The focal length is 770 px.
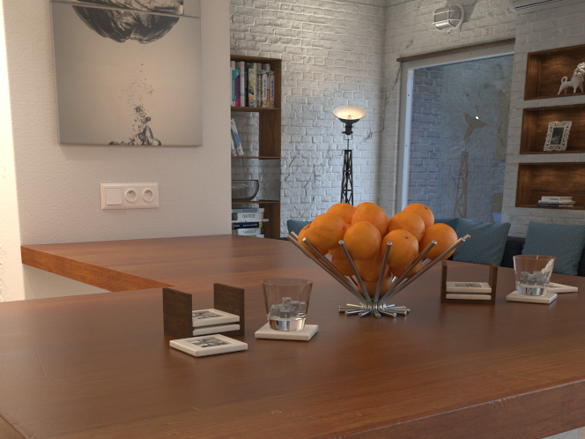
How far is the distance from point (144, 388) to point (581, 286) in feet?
4.44

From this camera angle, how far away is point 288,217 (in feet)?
26.1

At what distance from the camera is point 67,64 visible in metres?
3.14

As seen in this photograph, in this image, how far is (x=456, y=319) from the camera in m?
1.52

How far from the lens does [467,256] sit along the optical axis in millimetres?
6819

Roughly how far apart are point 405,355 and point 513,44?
653cm

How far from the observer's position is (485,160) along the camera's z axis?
759 cm

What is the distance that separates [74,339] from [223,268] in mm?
1042

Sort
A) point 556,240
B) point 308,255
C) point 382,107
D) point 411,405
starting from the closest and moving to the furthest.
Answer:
point 411,405, point 308,255, point 556,240, point 382,107

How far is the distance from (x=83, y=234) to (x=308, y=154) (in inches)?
196

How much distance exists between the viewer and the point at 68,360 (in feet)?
3.79

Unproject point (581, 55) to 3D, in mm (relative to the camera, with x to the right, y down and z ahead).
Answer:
(2304, -1264, 6682)

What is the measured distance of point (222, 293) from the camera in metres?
1.40

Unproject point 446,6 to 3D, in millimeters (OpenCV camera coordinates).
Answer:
(1411, -1924, 7758)

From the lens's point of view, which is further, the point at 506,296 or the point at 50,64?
the point at 50,64

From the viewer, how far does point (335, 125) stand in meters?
8.23

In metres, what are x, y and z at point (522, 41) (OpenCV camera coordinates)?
(1.90, -1.43, 6.94)

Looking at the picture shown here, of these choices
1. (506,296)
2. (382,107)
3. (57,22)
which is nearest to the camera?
(506,296)

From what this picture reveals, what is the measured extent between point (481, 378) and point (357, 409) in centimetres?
24

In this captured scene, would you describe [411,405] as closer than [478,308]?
Yes

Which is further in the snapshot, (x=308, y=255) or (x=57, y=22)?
(x=57, y=22)

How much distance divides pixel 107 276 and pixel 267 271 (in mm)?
508

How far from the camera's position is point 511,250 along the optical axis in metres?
6.64
